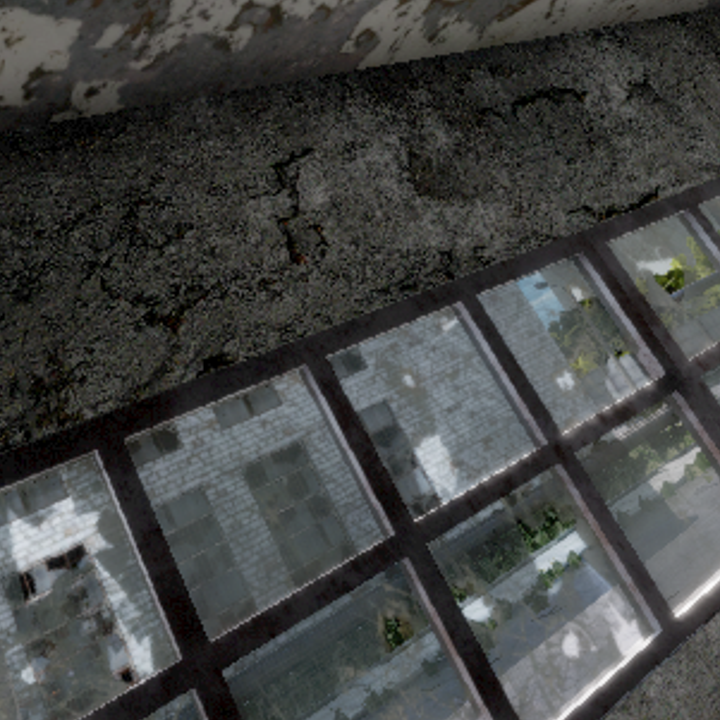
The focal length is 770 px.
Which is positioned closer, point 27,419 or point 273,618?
point 27,419

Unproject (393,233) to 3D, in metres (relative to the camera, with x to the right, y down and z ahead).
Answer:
(0.20, -0.89, 5.20)

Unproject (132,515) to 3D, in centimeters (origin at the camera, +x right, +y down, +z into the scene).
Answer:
(-114, 74, 379)

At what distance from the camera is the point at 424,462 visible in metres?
33.2

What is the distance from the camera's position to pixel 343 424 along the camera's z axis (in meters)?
4.52

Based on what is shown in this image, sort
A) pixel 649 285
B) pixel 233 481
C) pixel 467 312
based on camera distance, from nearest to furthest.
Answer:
pixel 467 312 < pixel 233 481 < pixel 649 285

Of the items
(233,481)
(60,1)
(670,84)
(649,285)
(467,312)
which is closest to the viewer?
(60,1)

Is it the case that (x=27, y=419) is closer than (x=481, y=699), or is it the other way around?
(x=27, y=419)

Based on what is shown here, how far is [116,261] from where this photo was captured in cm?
418

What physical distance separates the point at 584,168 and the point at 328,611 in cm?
2504

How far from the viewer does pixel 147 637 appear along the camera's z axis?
84.5 ft

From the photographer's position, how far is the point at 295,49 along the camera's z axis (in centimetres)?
495

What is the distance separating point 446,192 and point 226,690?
3.53 meters

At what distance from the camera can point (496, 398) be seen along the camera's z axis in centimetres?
3620

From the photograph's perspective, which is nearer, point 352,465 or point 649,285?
point 352,465

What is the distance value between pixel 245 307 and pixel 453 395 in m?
31.1

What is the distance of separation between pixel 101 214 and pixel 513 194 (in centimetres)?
315

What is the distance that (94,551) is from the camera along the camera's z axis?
25.9 m

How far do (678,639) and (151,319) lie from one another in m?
3.59

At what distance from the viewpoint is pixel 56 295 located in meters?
3.95

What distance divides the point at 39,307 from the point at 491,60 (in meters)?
4.45

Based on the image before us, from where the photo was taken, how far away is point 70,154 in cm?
429

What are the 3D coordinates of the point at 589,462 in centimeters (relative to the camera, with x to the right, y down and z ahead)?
(842, 360, 3123)
